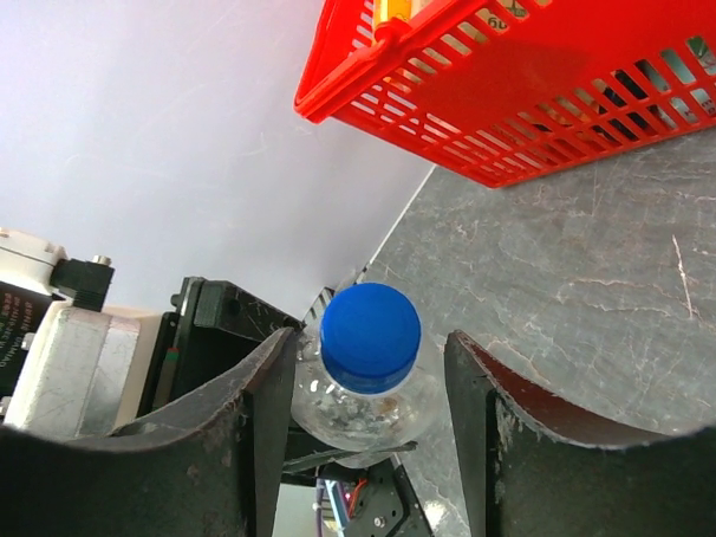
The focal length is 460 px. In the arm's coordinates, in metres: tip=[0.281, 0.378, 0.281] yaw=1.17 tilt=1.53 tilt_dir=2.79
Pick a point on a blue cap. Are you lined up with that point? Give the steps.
Blue cap: pixel (371, 322)
Where the gripper would land if it went straight down: (699, 468)
Gap right in the picture ≈ 0.013 m (measured parallel to the ground, though from here the point appears left of the landing spot)
Gap up in the picture ≈ -0.003 m
Picture right, in the arm's axes = (cos(yaw), sin(yaw)) = (cos(1.17), sin(1.17)) = (0.390, 0.921)
Picture up, in the arm's axes = (-sin(yaw), cos(yaw)) = (-0.921, 0.390)
Move = gap right × picture right + gap up × picture up = 0.013 × (0.390, 0.921) + (-0.003) × (-0.921, 0.390) = (0.008, 0.011) m
Goal = tip + move = (0.281, 0.378) + (0.008, 0.011) = (0.289, 0.389) m
Length of the move = √(0.008² + 0.011²) = 0.014 m
Lined up (within 0.02 m)? 0.014 < 0.02, so yes
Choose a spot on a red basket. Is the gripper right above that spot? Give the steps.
Red basket: pixel (502, 95)
Where the gripper would land if it went straight down: (699, 468)
Gap right in the picture ≈ 0.012 m (measured parallel to the ground, though from here the point appears left of the landing spot)
Gap up in the picture ≈ 0.247 m
Picture right, in the arm's axes = (cos(yaw), sin(yaw)) = (cos(1.17), sin(1.17)) = (0.390, 0.921)
Picture up, in the arm's axes = (-sin(yaw), cos(yaw)) = (-0.921, 0.390)
Move = gap right × picture right + gap up × picture up = 0.012 × (0.390, 0.921) + 0.247 × (-0.921, 0.390) = (-0.223, 0.107) m
Goal = tip + move = (0.281, 0.378) + (-0.223, 0.107) = (0.058, 0.485) m
Length of the move = √((-0.223)² + 0.107²) = 0.247 m
Lined up (within 0.02 m)? 0.247 ≥ 0.02, so no
